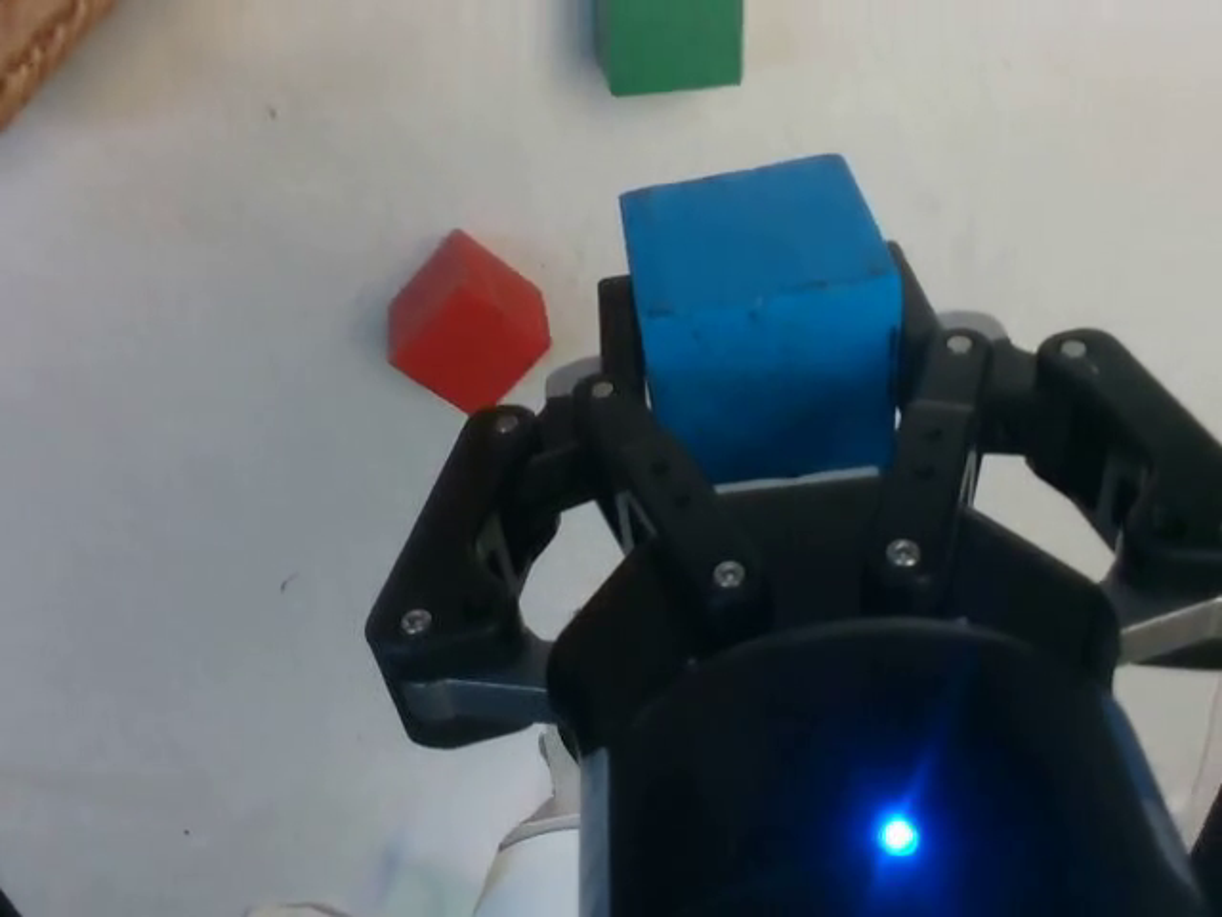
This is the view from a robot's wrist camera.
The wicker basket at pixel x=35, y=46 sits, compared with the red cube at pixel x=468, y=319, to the left in the photo.
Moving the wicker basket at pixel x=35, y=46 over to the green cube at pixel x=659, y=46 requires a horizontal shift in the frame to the right.
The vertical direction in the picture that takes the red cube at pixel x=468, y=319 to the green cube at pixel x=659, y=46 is up.
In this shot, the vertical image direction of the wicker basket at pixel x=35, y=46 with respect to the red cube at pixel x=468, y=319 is up.
